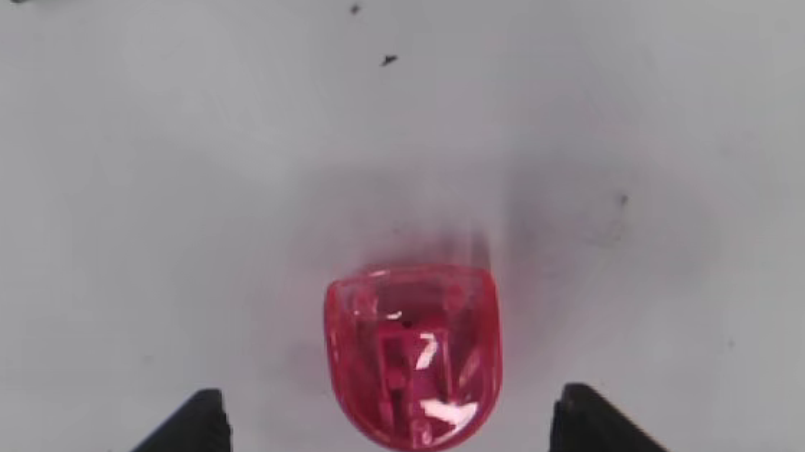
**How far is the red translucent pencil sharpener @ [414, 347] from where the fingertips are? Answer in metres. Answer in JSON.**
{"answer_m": 0.026}

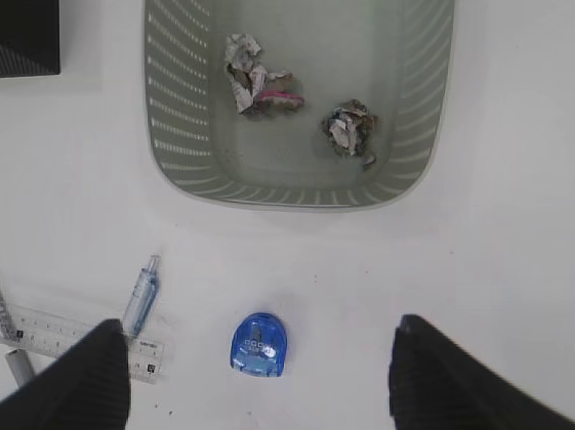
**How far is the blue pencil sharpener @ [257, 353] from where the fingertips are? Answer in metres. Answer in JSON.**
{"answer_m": 0.219}

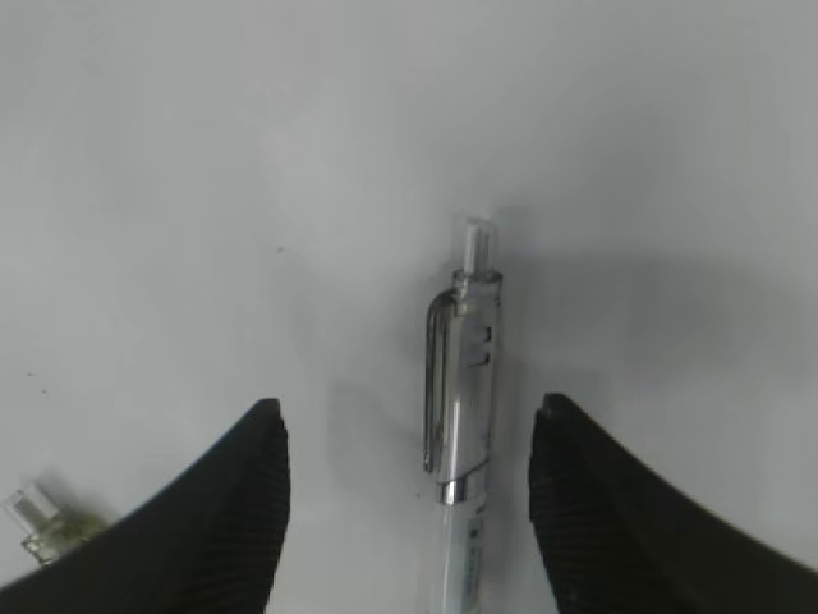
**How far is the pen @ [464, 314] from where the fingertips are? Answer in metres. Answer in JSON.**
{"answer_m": 0.025}

